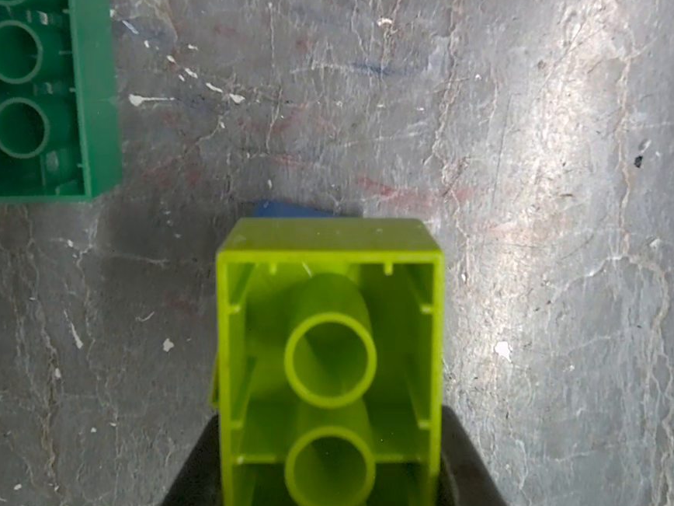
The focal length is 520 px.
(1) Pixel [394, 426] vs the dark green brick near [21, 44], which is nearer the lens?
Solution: pixel [394, 426]
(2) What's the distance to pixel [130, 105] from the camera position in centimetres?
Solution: 13.4
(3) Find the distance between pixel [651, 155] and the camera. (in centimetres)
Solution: 14.1
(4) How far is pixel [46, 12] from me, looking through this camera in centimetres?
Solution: 11.2
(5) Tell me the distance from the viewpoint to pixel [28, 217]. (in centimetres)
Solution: 14.2
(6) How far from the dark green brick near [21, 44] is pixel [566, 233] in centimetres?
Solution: 14.6
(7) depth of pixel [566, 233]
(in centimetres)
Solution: 14.7
